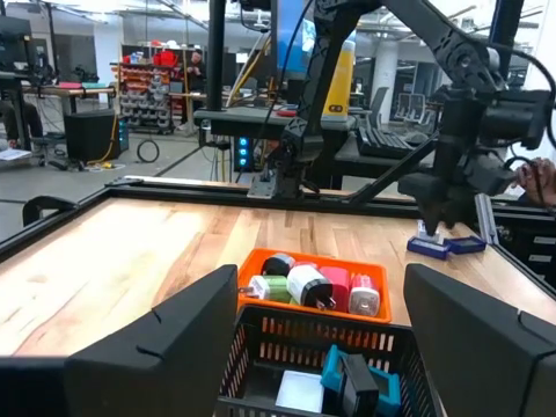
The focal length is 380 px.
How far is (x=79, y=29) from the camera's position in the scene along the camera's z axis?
14.026 feet

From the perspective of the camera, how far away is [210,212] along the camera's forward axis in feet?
2.339

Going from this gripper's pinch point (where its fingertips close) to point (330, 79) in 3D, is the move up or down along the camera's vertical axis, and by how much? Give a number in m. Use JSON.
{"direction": "up", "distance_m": 0.248}

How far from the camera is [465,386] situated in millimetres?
75

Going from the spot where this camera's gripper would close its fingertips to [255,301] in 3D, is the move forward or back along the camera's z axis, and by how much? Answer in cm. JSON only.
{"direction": "forward", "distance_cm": 22.6}

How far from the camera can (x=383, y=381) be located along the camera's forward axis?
30.1cm

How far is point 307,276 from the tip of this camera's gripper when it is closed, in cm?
23.9

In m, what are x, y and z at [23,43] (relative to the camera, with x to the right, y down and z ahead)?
(-2.371, -1.541, 3.549)

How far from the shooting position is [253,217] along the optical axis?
0.706 meters

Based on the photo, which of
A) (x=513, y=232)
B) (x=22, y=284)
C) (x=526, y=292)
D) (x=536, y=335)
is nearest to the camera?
(x=536, y=335)

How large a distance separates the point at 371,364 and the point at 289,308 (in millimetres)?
85

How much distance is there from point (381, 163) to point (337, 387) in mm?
807

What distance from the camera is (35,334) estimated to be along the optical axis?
1.195 ft

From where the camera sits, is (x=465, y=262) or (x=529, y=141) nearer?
(x=529, y=141)

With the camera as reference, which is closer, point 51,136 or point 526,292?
point 526,292

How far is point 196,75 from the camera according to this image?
4.410 meters

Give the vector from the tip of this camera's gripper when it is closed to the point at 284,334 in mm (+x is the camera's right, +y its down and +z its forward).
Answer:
(-8, 92, 224)

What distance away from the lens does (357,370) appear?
0.837 feet

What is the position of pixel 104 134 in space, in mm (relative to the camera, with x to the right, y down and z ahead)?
(-1806, -769, 3963)

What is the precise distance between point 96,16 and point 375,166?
14.731 feet

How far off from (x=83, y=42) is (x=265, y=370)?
498.9cm

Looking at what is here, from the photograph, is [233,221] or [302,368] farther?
[233,221]

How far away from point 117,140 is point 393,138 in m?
3.634

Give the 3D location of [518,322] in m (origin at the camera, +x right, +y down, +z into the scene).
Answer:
(0.045, 0.021, 0.067)

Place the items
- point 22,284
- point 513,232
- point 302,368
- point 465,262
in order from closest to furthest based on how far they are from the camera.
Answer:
point 302,368 → point 22,284 → point 465,262 → point 513,232

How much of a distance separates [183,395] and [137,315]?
0.367 m

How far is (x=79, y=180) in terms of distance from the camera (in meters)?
3.628
